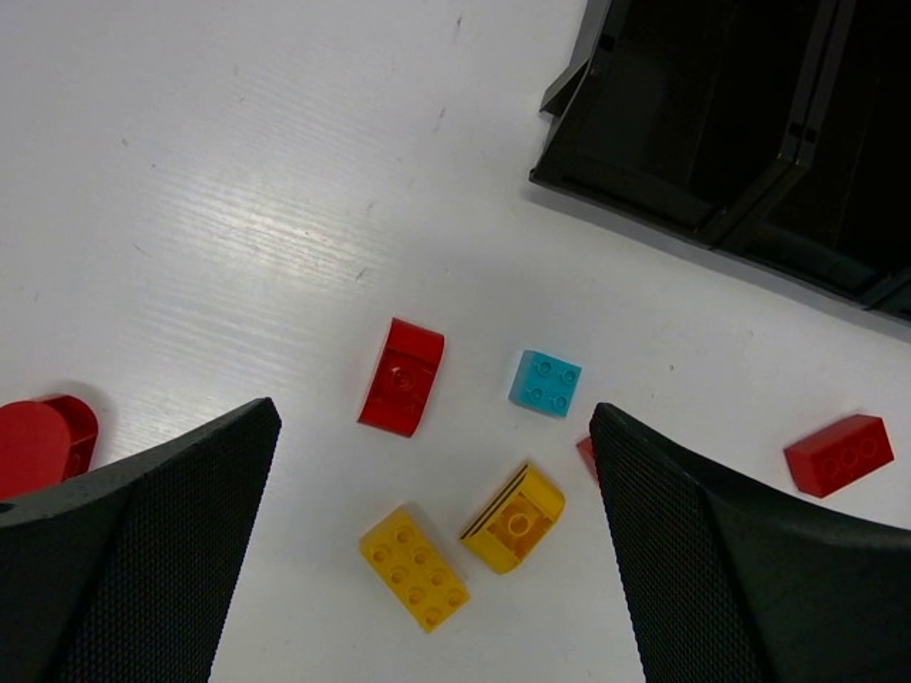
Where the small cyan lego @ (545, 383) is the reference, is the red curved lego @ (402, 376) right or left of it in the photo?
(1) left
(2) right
1
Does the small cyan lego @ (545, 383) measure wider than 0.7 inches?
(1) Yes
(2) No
1
